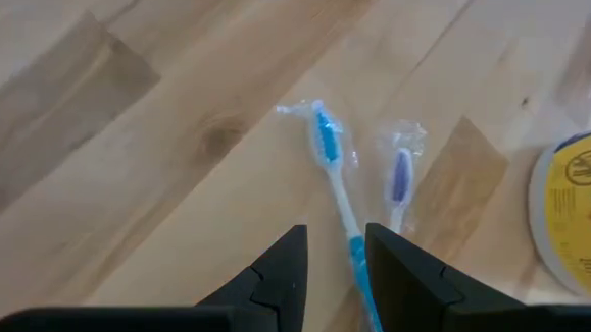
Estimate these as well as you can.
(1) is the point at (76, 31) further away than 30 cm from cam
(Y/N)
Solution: N
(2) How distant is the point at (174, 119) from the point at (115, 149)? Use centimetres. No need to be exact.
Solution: 3 cm
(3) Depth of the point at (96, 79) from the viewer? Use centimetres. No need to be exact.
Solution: 14 cm
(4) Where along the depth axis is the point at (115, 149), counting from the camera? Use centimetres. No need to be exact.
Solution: 14 cm
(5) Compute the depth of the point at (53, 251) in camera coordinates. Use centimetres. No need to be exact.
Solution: 13 cm
